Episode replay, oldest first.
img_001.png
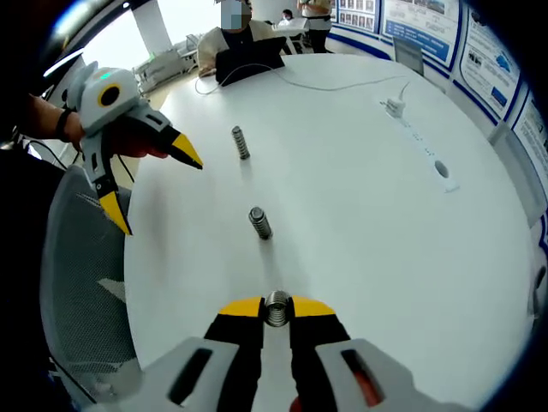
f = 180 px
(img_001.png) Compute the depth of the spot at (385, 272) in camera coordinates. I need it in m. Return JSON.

{"answer_m": 0.176}

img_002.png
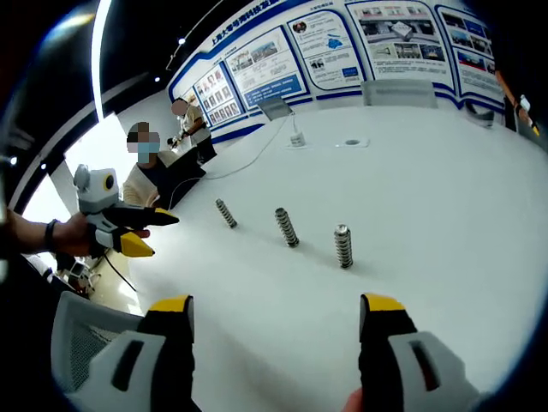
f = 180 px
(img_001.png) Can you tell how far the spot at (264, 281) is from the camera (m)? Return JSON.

{"answer_m": 0.187}

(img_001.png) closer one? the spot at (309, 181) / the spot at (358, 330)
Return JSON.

{"answer": "spot at (358, 330)"}

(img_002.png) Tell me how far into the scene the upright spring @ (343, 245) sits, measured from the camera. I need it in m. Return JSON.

{"answer_m": 0.163}

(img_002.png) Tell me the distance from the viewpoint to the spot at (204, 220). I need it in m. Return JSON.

{"answer_m": 0.373}

